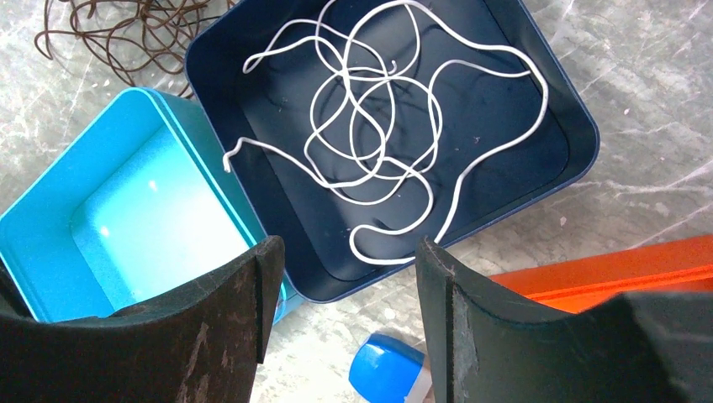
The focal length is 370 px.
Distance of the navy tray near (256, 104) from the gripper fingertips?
17.5 centimeters
